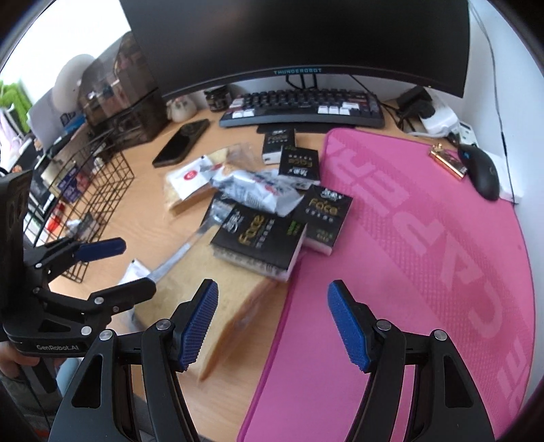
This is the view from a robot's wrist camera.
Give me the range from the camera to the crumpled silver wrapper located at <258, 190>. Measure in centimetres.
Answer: 19.1 centimetres.
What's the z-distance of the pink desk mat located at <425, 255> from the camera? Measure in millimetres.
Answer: 165 millimetres.
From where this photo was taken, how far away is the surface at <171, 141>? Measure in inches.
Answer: 15.4 inches.
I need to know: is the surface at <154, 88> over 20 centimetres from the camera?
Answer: Yes.
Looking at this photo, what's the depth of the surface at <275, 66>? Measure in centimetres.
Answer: 25.0 centimetres.
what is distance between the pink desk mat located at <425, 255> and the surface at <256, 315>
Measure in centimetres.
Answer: 17.3 centimetres.
